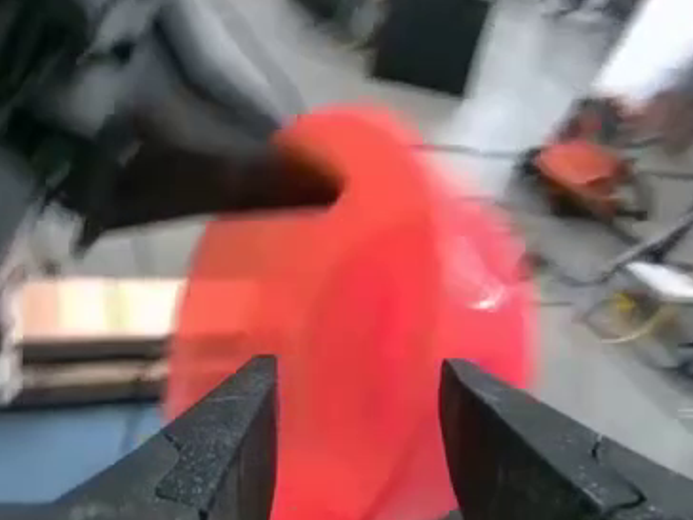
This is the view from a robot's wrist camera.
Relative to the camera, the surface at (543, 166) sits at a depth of 3.5 m.
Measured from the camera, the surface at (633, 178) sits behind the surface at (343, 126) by 3.3 m.
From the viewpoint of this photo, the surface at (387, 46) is 4.0 m away.
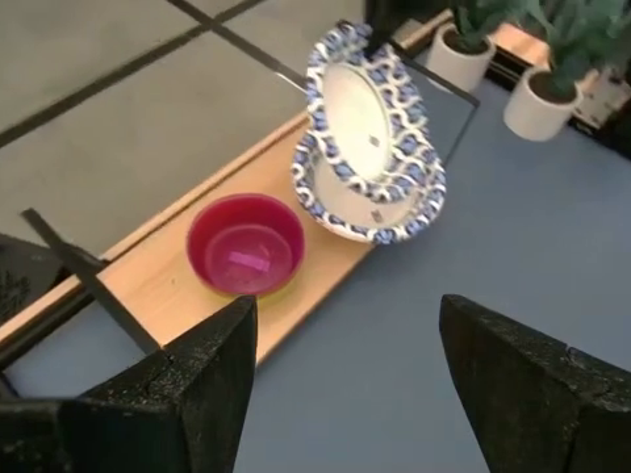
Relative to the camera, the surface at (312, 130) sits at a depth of 0.4 m.
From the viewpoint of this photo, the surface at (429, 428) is 0.5 m away.
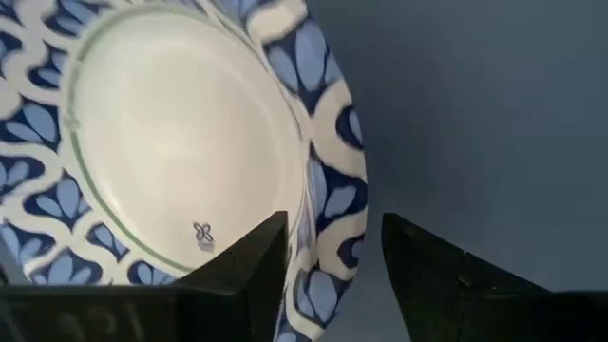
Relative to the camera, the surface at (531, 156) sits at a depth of 0.1 m.
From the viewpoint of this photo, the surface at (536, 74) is 0.1 m away.
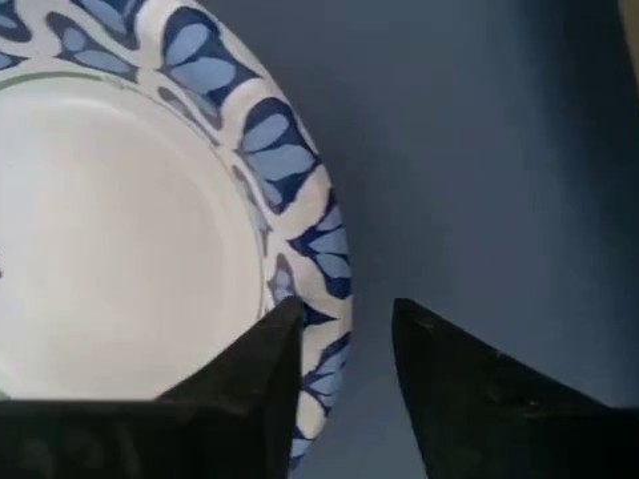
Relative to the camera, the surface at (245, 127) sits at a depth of 0.1 m.
